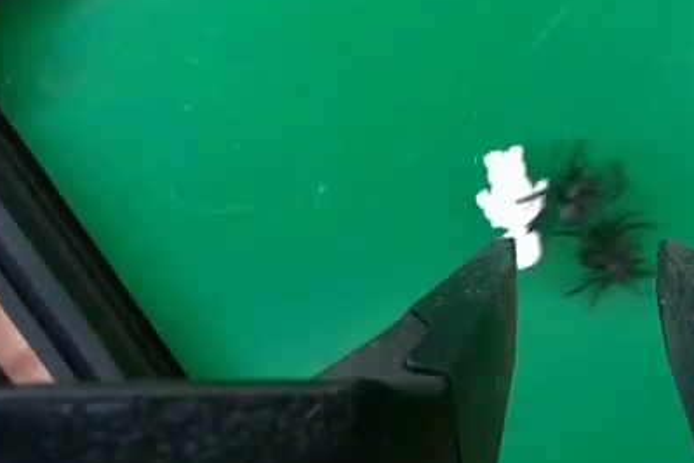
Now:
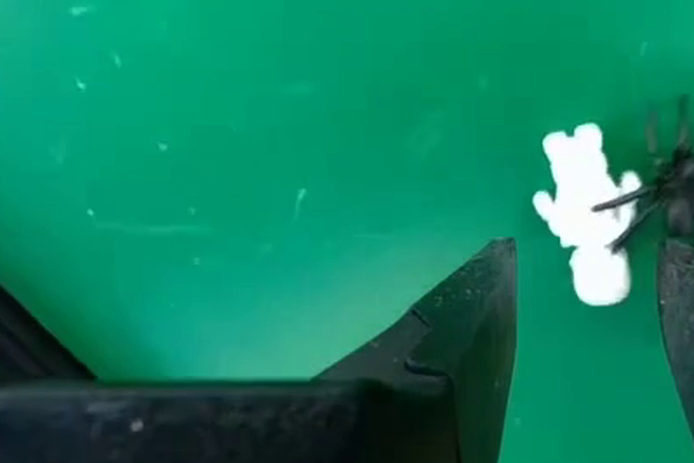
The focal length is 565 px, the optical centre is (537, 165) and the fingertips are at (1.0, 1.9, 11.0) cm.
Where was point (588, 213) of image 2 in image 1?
[513, 204]
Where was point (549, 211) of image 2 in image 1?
[483, 201]
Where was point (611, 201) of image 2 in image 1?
[528, 196]
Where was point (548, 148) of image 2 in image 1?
[487, 161]
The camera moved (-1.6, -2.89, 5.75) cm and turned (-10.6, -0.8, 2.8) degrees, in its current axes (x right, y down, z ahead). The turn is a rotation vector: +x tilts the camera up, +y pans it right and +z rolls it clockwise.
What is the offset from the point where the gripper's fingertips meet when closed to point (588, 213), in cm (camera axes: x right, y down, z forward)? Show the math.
Match in image 1: (513, 204)
Lens distortion: small
Corrected for the turn = (513, 204) rotated by (10.6, 0.8, -2.8) degrees = (520, 100)
Shift in y = 100 - 213 = -113 px
Pixels from centre = 100 - 165 = -65 px
Depth = (focal length * move down - pixels from centre * move ahead) / shift = (565 * (-2.89) - (-65) * 5.75) / (-113) = (-1632.85 - (-373.75)) / (-113) = -1259.1 / (-113) = 11.1 cm
Right of the camera = (x - centre x) * depth / focal length = (588 - 537) * 11.1 / 565 = 1.0 cm
Down from the camera = (y - centre y) * depth / focal length = (213 - 165) * 11.1 / 565 = 0.9 cm
From the fingertips = (right, down, depth) - fingertips = (1.0, 0.9, 11.1) - (1.0, 1.9, 11.0) = (0.0, -1.0, 0.1) cm
Between the fingers? maybe
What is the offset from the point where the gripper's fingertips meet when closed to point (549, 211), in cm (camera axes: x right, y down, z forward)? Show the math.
Match in image 1: (483, 201)
Lens distortion: small
Corrected for the turn = (483, 201) rotated by (10.6, 0.8, -2.8) degrees = (490, 99)
Shift in y = 99 - 211 = -112 px
Pixels from centre = 99 - 165 = -66 px
Depth = (focal length * move down - pixels from centre * move ahead) / shift = (565 * (-2.89) - (-66) * 5.75) / (-112) = (-1632.85 - (-379.5)) / (-112) = -1253.35 / (-112) = 11.2 cm
Right of the camera = (x - centre x) * depth / focal length = (549 - 537) * 11.2 / 565 = 0.2 cm
Down from the camera = (y - centre y) * depth / focal length = (211 - 165) * 11.2 / 565 = 0.9 cm
From the fingertips = (right, down, depth) - fingertips = (0.2, 0.9, 11.2) - (1.0, 1.9, 11.0) = (-0.8, -1.0, 0.2) cm
Between the fingers? maybe
